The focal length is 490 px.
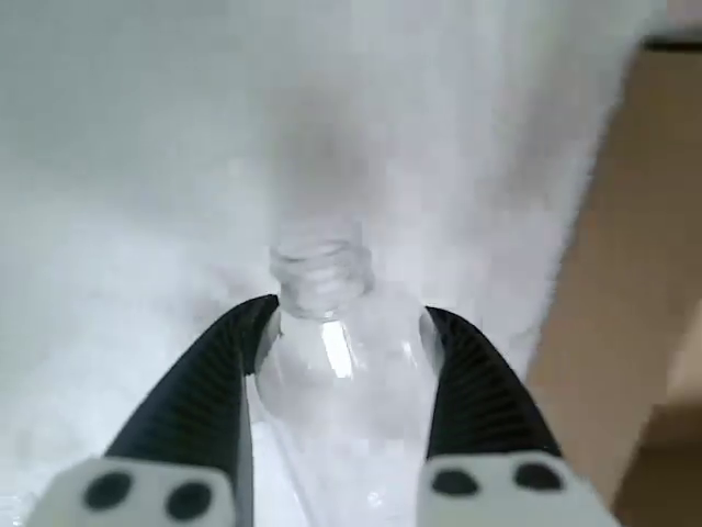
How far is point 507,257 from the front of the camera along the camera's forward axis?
162 millimetres

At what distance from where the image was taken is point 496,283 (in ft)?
0.54

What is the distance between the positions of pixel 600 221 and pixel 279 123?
0.10 meters

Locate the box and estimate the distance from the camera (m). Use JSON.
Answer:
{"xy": [614, 286], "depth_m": 0.149}

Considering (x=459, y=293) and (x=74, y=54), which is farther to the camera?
(x=459, y=293)

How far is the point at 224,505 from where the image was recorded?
0.07 meters

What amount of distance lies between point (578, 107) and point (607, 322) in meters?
0.07

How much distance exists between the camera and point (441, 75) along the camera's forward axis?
132mm

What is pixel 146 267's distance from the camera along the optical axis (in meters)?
0.14

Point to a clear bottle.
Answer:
[340,363]

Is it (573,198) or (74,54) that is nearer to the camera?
(74,54)

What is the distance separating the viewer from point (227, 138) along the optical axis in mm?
127

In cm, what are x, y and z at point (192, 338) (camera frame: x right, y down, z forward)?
(-5.0, 2.2, 14.8)

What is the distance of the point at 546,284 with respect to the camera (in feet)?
0.56

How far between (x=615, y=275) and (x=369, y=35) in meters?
0.10

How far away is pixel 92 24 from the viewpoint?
0.11m

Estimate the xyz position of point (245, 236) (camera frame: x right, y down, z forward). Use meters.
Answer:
(-0.032, -0.008, 0.138)

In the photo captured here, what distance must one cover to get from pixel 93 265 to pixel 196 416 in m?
0.07

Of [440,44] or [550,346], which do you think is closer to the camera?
[440,44]
